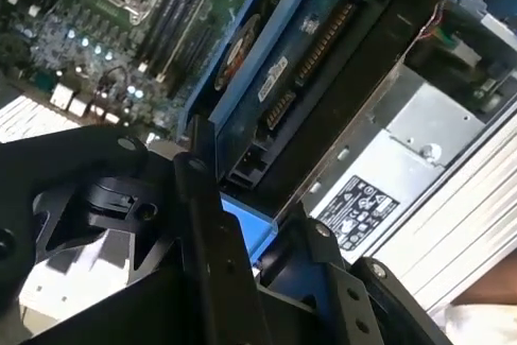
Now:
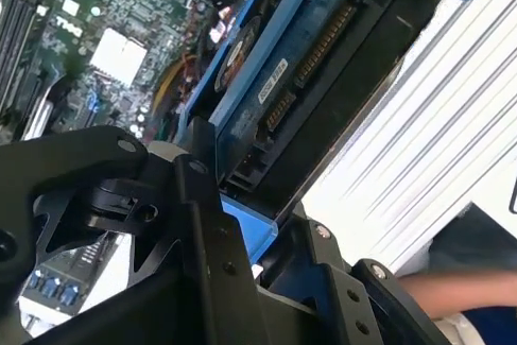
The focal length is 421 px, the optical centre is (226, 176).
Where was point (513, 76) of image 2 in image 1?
out of view
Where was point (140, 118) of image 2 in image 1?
hidden
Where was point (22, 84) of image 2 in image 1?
[187, 32]
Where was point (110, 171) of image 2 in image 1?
on the gripper
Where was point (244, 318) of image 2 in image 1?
on the gripper
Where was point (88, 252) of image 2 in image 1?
hidden
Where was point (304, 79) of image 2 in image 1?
moved
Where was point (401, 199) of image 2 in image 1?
out of view
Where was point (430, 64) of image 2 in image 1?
out of view
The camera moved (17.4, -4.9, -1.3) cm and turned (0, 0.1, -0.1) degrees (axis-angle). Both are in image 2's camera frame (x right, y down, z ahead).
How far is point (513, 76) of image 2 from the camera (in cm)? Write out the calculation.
Match in image 1: out of view, so can't triangulate
Estimated depth ≈ 43.9 cm
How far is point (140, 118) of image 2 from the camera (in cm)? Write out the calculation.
Match in image 1: hidden, so can't triangulate
Estimated depth ≈ 45.0 cm
